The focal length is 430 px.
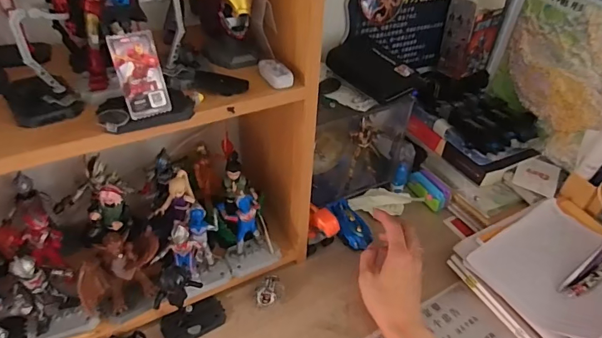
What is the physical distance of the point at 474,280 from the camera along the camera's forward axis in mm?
515

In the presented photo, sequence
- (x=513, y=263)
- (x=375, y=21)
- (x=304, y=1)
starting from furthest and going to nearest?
(x=375, y=21), (x=513, y=263), (x=304, y=1)

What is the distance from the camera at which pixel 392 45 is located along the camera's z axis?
2.121 feet

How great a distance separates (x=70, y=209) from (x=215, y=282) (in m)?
0.21

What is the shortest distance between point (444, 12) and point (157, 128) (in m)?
0.51

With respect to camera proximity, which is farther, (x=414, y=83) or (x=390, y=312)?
(x=414, y=83)

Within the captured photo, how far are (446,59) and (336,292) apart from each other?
1.398ft

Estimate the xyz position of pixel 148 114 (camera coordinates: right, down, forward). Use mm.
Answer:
(-113, -41, 330)

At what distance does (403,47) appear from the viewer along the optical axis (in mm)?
659

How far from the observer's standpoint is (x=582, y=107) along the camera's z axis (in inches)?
23.63

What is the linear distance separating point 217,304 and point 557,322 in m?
0.39

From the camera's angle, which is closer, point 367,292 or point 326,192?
point 367,292

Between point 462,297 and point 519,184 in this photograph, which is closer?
point 462,297

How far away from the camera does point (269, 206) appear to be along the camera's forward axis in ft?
1.87

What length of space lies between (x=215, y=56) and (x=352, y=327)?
1.091 feet

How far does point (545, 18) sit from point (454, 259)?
385 mm

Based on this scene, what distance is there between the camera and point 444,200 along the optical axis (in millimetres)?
619

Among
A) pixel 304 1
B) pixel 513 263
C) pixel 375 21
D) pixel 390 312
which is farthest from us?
pixel 375 21

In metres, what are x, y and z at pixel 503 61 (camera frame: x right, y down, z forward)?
(0.343, -0.181, 0.706)

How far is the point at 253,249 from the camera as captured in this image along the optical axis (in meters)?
0.53

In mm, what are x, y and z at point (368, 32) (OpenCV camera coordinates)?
(97, -194, 611)

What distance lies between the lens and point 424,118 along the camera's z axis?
0.71 metres

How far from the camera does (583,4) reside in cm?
56.7
